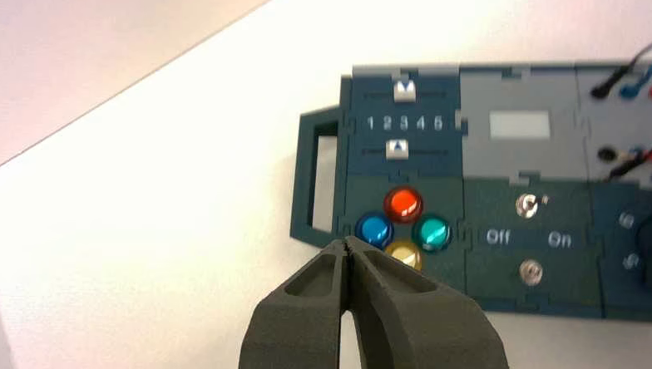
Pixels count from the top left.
more distant of pixel <491, 343> / pixel <402, 105> = pixel <402, 105>
more distant of the top slider at pixel <405, 91> / pixel <260, 7> = pixel <260, 7>
more distant of pixel <11, 93> / pixel <348, 147> = pixel <11, 93>
more distant of pixel <585, 22> / pixel <402, 194> = pixel <585, 22>
distance from the top slider at pixel <405, 91> to pixel <260, 7> (inches) = 11.0
